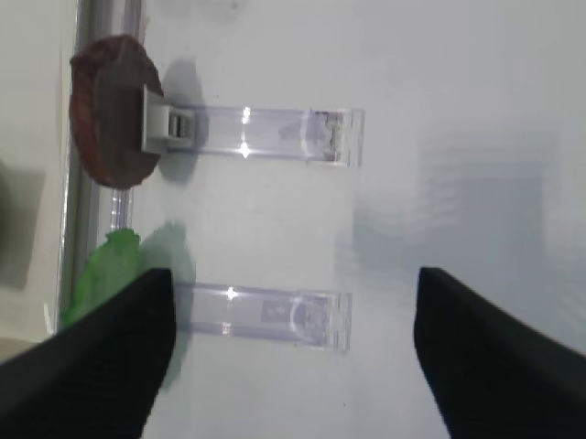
**Question:** which one closer to camera, the lettuce at x=105, y=271 or the surface at x=400, y=218? Reply in plain English.
**Answer:** The nearer one is the lettuce at x=105, y=271.

**Question:** which one closer to camera, the surface at x=99, y=411 or the surface at x=323, y=315? Reply in plain English.
**Answer:** The nearer one is the surface at x=99, y=411.

**Question:** which one closer to camera, the surface at x=542, y=129 or the surface at x=86, y=354? Reply in plain English.
**Answer:** The nearer one is the surface at x=86, y=354.

**Question:** How far back from the lens is the surface at x=313, y=42? Reply in plain English.
**Answer:** It's about 31.0 centimetres away.

